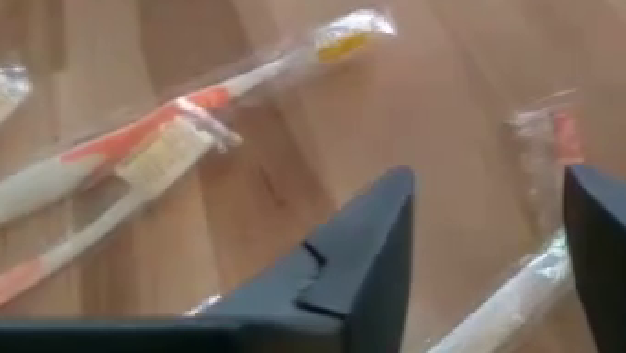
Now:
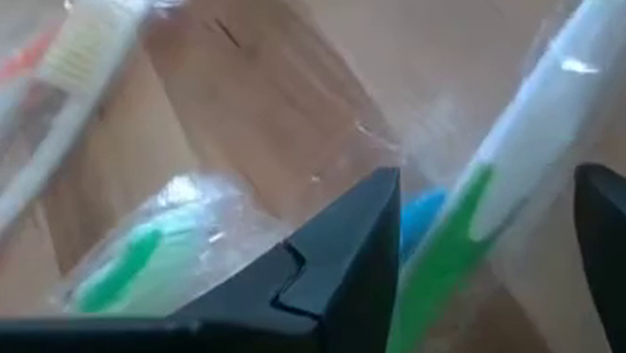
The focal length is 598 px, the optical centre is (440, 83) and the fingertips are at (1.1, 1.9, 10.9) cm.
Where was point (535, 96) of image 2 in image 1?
[478, 324]
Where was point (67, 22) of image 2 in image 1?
[151, 136]
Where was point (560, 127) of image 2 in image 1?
[491, 348]
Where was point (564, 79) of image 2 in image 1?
[500, 318]
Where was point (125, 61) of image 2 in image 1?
[182, 177]
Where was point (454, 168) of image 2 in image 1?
[412, 348]
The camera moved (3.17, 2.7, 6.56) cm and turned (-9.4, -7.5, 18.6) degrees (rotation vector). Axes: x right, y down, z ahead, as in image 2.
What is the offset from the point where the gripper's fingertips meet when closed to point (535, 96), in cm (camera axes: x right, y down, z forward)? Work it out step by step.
Match in image 1: (478, 324)
Lens distortion: small
With the camera's turn undone = (478, 324) rotated by (9.4, 7.5, -18.6) degrees = (611, 186)
Parallax in y = 186 − 96 = 90 px
Pixels from centre = 186 − 83 = 103 px
Depth = (focal length × move down − pixels from centre × move ahead) / parallax = (598 × 2.7 − 103 × 6.56) / 90 = (1614.6 − 675.68) / 90 = 938.92 / 90 = 10.4 cm
Right of the camera = (x − centre x) × depth / focal length = (535 − 440) × 10.4 / 598 = 1.7 cm
Down from the camera = (y − centre y) × depth / focal length = (96 − 83) × 10.4 / 598 = 0.2 cm
From the fingertips = (right, down, depth) − fingertips = (1.7, 0.2, 10.4) − (1.1, 1.9, 10.9) = (0.6, -1.7, -0.5) cm
Is that point where the fingertips would close? maybe
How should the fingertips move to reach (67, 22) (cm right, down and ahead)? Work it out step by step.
Match in image 1: (151, 136)
Lens distortion: small
With the camera's turn undone = (151, 136) rotated by (9.4, 7.5, -18.6) degrees = (258, 111)
Parallax in x = 258 − 67 = 191 px
Pixels from centre = 258 − 440 = -182 px
Depth = (focal length × move right − pixels from centre × move ahead) / parallax = (598 × 3.17 − (-182) × 6.56) / 191 = (1895.66 − (-1193.92)) / 191 = 3089.58 / 191 = 16.2 cm
Right of the camera = (x − centre x) × depth / focal length = (67 − 440) × 16.2 / 598 = -10.1 cm
Down from the camera = (y − centre y) × depth / focal length = (22 − 83) × 16.2 / 598 = -1.7 cm
From the fingertips = (right, down, depth) − fingertips = (-10.1, -1.7, 16.2) − (1.1, 1.9, 10.9) = (-11.2, -3.6, 5.3) cm
Is that point where the fingertips would close? no
